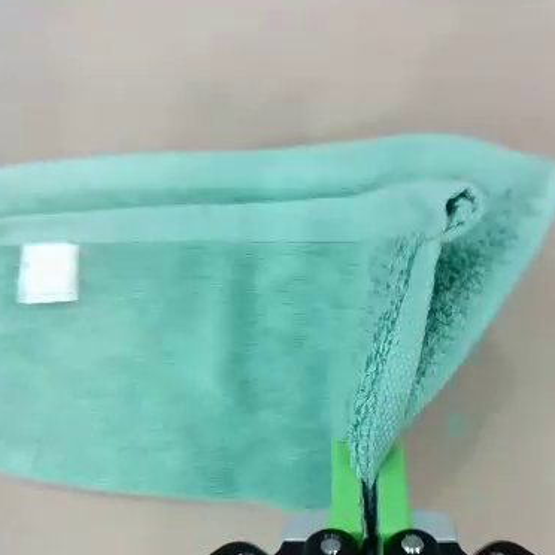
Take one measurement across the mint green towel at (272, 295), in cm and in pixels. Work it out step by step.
True span ≈ 18.6 cm
Edge pixels: (267, 150), (280, 505)
Span in the image = √((280 - 267)² + (505 - 150)²) = 355 px
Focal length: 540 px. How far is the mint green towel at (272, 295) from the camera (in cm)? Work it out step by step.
Distance = focal length × true span / span in the image = 540 × 18.6 / 355 = 28.3 cm
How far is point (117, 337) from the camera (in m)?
0.267
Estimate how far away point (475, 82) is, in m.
0.258
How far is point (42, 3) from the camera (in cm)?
24.1
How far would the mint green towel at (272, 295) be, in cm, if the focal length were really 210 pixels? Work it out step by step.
Distance = focal length × true span / span in the image = 210 × 18.6 / 355 = 11.0 cm
